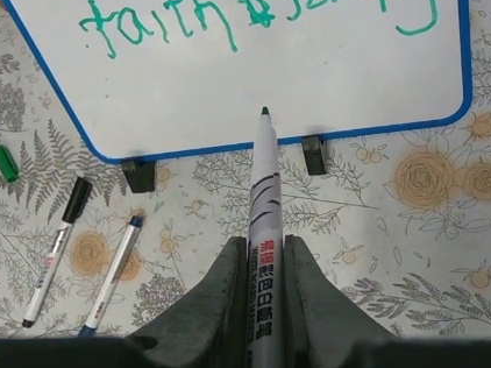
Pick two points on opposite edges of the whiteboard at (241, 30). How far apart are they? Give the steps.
Actual size: about 30.2 cm
Opposite edges: (21, 30), (468, 30)
Size in the image = 468 - 21 = 447 px
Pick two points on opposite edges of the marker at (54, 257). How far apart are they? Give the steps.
Actual size: about 14.1 cm
Opposite edges: (26, 328), (86, 179)
Size in the image = sqrt((86 - 26)^2 + (328 - 179)^2) = 161 px
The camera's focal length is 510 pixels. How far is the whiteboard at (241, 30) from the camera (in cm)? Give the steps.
Depth = focal length * actual size / size in the image = 510 * 30.2 / 447 = 34.5 cm
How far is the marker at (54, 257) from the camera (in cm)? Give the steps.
Depth = focal length * actual size / size in the image = 510 * 14.1 / 161 = 44.7 cm
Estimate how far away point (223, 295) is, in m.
0.095
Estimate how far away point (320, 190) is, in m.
0.383
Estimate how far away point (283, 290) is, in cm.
9.8
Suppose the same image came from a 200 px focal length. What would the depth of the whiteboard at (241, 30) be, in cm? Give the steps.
Depth = focal length * actual size / size in the image = 200 * 30.2 / 447 = 13.5 cm
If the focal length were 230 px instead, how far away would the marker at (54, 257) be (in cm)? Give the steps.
Depth = focal length * actual size / size in the image = 230 * 14.1 / 161 = 20.1 cm
